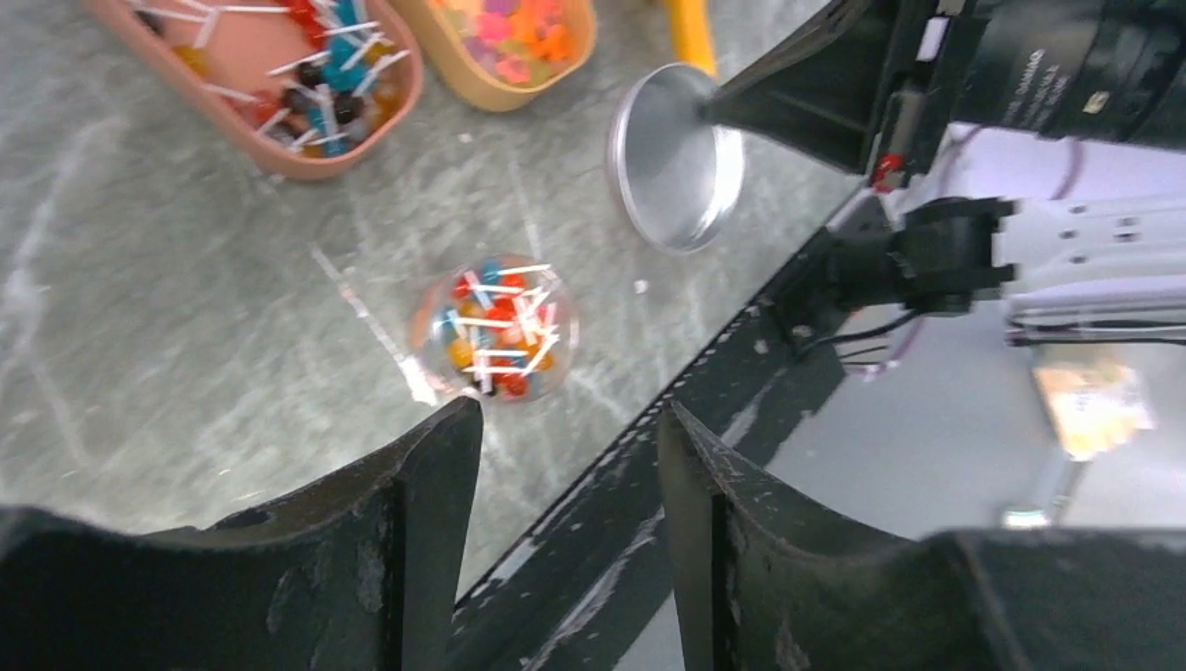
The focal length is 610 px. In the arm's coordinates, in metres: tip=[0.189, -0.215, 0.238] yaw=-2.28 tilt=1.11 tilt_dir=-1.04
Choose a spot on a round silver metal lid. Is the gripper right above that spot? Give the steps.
Round silver metal lid: at (677, 157)
Where the gripper would land: (357, 408)
Offset right in the picture ≈ 0.103 m
Offset up in the picture ≈ 0.118 m
Picture right, in the arm's axes = (cos(yaw), sin(yaw)) = (cos(-2.28), sin(-2.28)) = (-0.651, -0.759)
Picture up, in the arm's axes = (-sin(yaw), cos(yaw)) = (0.759, -0.651)
Move = offset right × picture right + offset up × picture up = 0.103 × (-0.651, -0.759) + 0.118 × (0.759, -0.651) = (0.023, -0.155) m
Target = tip + move = (0.189, -0.215) + (0.023, -0.155) = (0.212, -0.370) m
Distance to move = √(0.023² + (-0.155)²) = 0.157 m
Lined up (within 0.02 m)? 0.157 ≥ 0.02, so no
